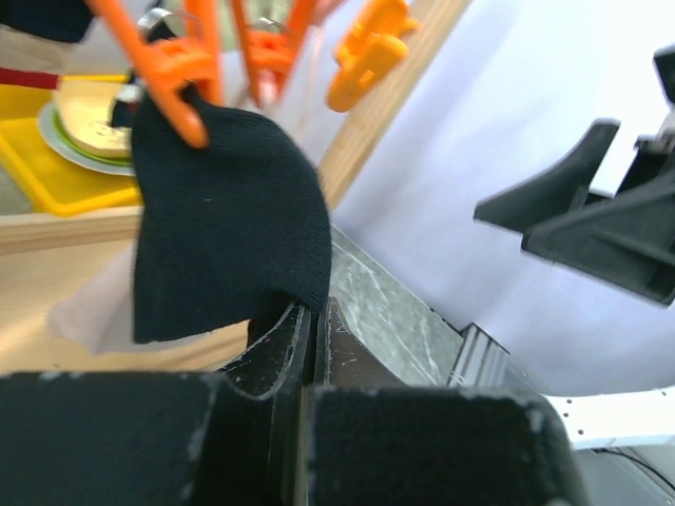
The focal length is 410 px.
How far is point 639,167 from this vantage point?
0.28 meters

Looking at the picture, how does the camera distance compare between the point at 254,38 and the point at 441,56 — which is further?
the point at 441,56

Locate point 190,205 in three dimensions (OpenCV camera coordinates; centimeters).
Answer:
(-4.7, -1.6, 13.2)

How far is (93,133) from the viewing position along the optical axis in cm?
60.3

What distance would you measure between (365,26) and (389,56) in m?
0.02

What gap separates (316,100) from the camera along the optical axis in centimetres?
75.8

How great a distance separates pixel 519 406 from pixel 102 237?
0.58 meters

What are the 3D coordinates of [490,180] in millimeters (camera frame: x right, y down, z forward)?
(253, -122, 671)

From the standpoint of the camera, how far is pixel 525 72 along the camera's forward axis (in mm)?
582

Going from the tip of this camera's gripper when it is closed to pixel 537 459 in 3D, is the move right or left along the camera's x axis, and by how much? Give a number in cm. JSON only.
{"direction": "right", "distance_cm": 2.1}

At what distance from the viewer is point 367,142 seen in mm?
459

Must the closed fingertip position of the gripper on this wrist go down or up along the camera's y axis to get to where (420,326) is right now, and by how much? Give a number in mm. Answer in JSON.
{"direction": "down", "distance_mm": 108}

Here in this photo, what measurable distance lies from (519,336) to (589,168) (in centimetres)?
54.3

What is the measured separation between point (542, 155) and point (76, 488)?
695 mm

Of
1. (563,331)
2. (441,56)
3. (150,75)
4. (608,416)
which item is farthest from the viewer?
(563,331)

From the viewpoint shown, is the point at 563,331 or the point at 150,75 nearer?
the point at 150,75

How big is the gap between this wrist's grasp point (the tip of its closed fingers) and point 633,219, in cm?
18.2

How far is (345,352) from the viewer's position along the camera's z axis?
92 millimetres

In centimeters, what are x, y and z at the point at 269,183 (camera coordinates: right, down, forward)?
(-2.1, -2.3, 13.1)

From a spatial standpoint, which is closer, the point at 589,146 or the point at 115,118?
the point at 589,146

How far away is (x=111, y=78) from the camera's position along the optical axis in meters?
0.66

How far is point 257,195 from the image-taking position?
0.432 ft

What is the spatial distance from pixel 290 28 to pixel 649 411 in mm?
539

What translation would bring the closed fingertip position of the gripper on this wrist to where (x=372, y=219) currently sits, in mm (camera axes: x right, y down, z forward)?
(78, -88, 664)

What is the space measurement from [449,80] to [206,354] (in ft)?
1.74

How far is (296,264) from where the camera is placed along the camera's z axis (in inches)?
5.19

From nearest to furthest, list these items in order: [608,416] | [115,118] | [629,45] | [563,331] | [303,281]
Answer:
[303,281], [115,118], [608,416], [629,45], [563,331]
